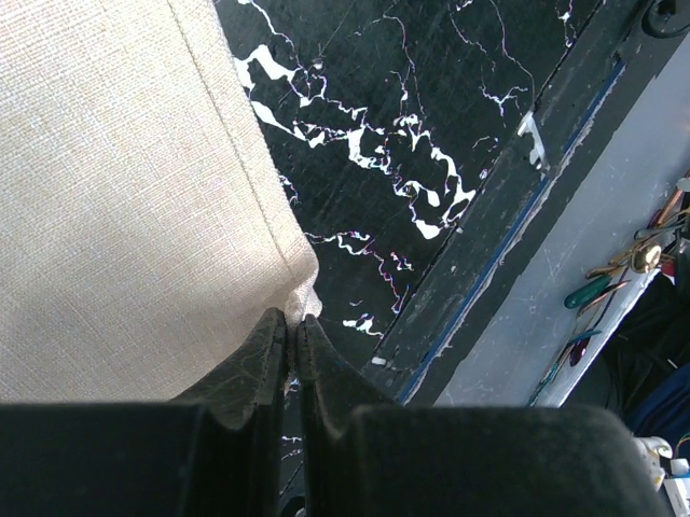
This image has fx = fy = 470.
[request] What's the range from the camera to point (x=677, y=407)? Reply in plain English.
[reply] I'd estimate 89.3 centimetres.
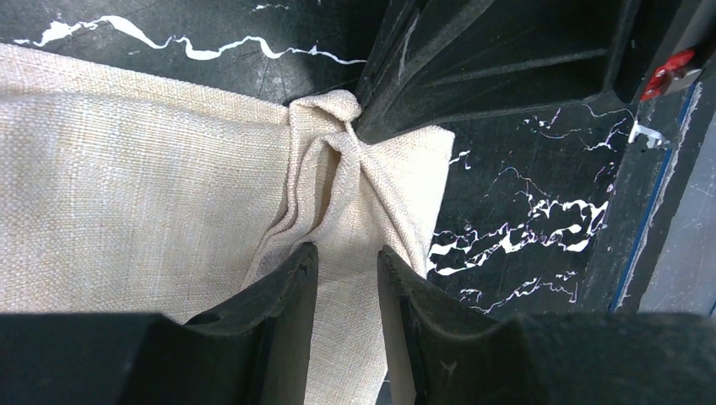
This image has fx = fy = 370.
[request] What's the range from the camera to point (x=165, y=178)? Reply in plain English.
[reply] I'd estimate 11.5 centimetres.
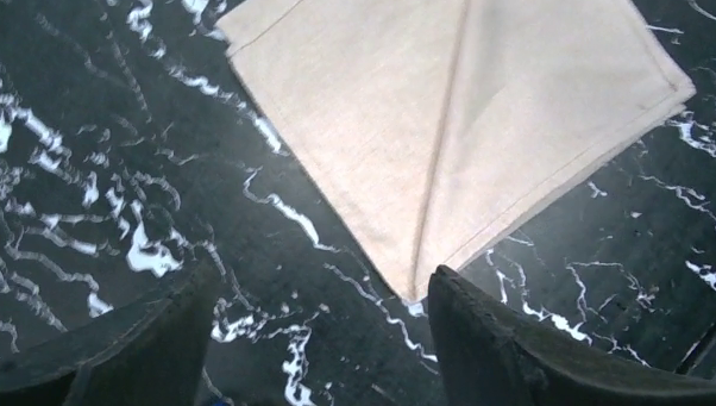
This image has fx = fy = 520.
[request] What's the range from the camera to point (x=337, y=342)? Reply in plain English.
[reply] I'd estimate 37.3 centimetres.
